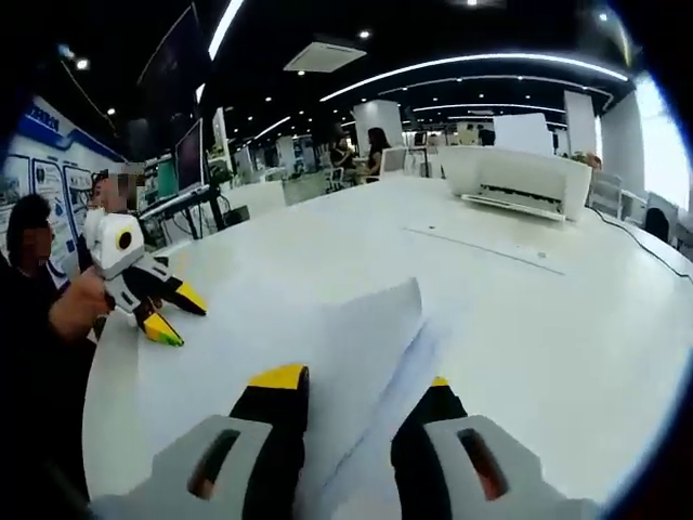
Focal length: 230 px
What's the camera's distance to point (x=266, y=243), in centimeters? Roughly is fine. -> 43
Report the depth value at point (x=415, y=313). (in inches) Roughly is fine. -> 8
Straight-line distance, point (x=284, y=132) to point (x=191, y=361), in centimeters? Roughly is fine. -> 584
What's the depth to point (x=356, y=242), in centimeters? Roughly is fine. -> 37
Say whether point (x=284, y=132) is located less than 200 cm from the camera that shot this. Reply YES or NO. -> NO
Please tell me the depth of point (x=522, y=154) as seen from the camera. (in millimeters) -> 369
